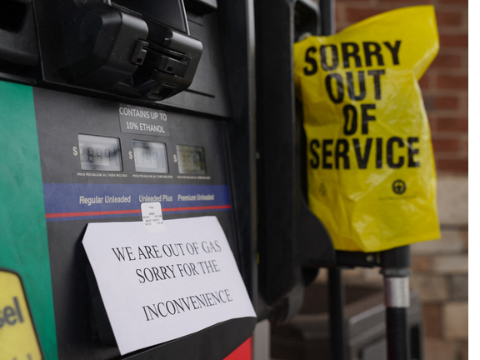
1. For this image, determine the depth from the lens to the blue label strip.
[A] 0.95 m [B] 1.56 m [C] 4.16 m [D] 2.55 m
[A] 0.95 m
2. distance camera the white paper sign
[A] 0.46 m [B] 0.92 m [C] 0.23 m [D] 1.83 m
[B] 0.92 m
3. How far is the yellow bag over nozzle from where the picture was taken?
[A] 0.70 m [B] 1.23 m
[B] 1.23 m
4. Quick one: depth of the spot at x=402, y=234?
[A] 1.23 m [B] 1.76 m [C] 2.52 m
[A] 1.23 m
